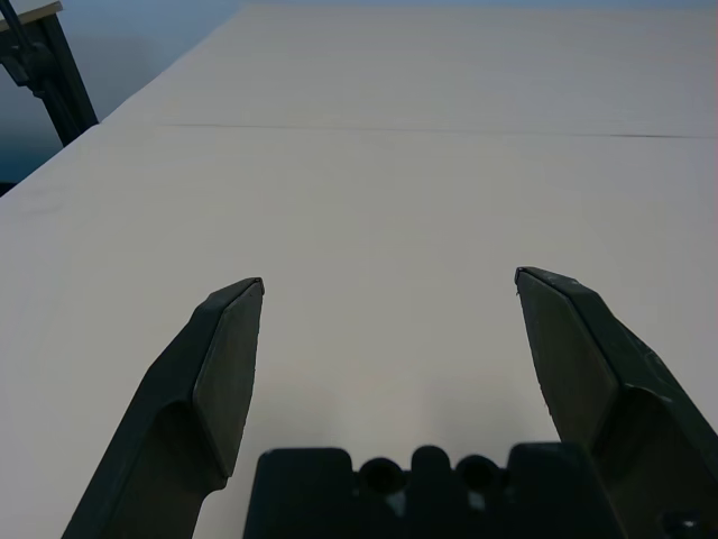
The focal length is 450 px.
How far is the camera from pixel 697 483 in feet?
0.20

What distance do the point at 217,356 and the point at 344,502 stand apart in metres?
0.04

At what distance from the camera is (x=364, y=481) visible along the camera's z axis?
0.202 ft

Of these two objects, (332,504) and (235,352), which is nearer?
(332,504)

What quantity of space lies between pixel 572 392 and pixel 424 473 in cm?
4.5

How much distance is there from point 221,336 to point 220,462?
25 millimetres

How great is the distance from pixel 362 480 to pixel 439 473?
11 mm

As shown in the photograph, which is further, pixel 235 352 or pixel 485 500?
pixel 235 352

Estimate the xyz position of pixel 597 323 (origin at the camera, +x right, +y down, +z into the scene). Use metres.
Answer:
(0.047, 0.010, 0.087)

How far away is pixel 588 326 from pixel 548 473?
0.116 ft

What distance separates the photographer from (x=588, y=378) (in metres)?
0.08

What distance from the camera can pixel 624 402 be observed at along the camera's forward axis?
7.4 centimetres

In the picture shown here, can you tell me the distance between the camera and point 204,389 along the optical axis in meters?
0.08

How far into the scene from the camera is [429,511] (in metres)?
0.06

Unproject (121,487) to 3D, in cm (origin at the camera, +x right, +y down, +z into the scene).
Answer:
(-3.4, 3.1, 6.2)

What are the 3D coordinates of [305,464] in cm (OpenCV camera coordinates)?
(-0.8, 2.8, 6.4)

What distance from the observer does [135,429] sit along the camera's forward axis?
0.07 meters

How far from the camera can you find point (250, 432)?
182 mm

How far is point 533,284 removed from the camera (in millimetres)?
110

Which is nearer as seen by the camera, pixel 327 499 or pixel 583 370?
pixel 327 499
